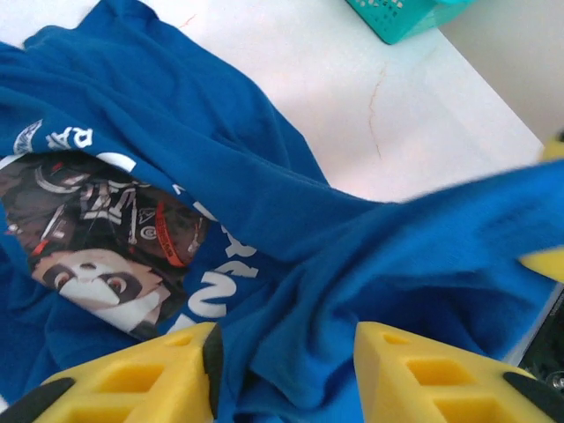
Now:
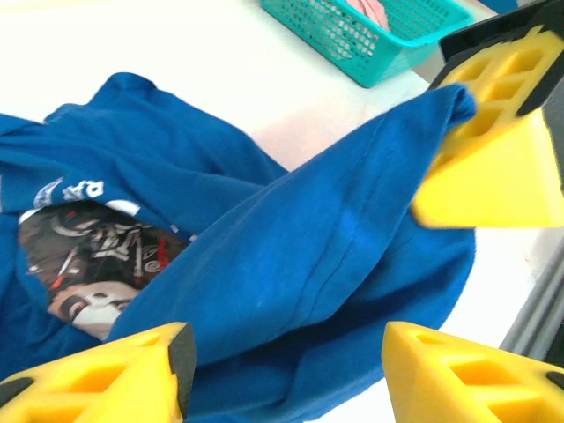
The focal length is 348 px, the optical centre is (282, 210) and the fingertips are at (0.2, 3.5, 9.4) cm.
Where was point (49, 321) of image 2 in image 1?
[34, 287]
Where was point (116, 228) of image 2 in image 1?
[110, 186]
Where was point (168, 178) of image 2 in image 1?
[170, 133]
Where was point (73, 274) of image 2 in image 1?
[58, 238]
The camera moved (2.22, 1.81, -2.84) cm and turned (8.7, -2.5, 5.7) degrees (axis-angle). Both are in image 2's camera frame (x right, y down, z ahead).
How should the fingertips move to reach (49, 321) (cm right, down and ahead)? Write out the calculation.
Match in image 1: (34, 287)
Lens distortion: small
Corrected for the turn = (34, 287) rotated by (-8.7, 2.5, -5.7) degrees = (56, 366)
Parallax in y = 366 - 321 = 45 px
Pixels from centre = 366 - 210 = 156 px
Depth = (focal length · move down - pixels from centre · move ahead) / parallax = (348 · 1.81 - 156 · (-2.84)) / 45 = (629.88 - (-443.04)) / 45 = 1072.92 / 45 = 23.8 cm
Right of the camera ≈ -16.2 cm
Down from the camera ≈ 7.7 cm
From the fingertips = (right, down, depth) - fingertips = (-16.2, 7.7, 23.8) - (0.2, 3.5, 9.4) = (-16.4, 4.2, 14.4) cm
Between the fingers? no
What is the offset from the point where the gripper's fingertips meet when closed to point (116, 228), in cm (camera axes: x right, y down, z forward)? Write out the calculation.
Match in image 1: (110, 186)
Lens distortion: small
Corrected for the turn = (110, 186) rotated by (-8.7, 2.5, -5.7) degrees = (129, 255)
Parallax in y = 255 - 228 = 27 px
Pixels from centre = 255 - 210 = 45 px
Depth = (focal length · move down - pixels from centre · move ahead) / parallax = (348 · 1.81 - 45 · (-2.84)) / 27 = (629.88 - (-127.8)) / 27 = 757.68 / 27 = 28.1 cm
Right of the camera = (x - centre x) · depth / focal length = (116 - 282) · 28.1 / 348 = -13.4 cm
Down from the camera = (y - centre y) · depth / focal length = (228 - 210) · 28.1 / 348 = 1.5 cm
From the fingertips = (right, down, depth) - fingertips = (-13.4, 1.5, 28.1) - (0.2, 3.5, 9.4) = (-13.6, -2.0, 18.7) cm
Between the fingers? no
